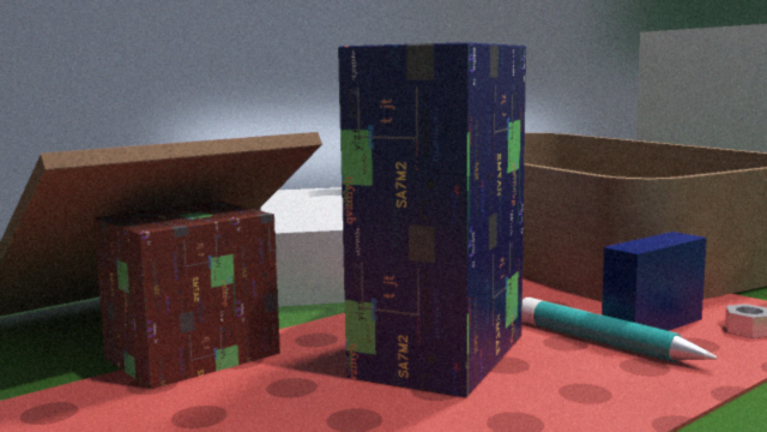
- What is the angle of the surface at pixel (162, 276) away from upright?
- 0 degrees.
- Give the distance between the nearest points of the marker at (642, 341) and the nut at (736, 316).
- 61 mm.
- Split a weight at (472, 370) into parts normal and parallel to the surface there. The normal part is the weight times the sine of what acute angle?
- 0 degrees.
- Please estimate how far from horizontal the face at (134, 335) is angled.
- 90 degrees.
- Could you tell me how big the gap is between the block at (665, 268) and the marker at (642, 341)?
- 4 mm.
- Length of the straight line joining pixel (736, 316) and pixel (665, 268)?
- 53 mm.
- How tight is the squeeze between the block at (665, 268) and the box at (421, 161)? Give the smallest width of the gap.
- 52 mm.
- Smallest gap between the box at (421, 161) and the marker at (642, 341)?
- 19 mm.
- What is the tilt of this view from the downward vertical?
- 80 degrees.
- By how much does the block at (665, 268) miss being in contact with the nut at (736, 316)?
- 17 mm.
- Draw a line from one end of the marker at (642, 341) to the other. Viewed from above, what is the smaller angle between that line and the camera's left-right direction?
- 47 degrees.
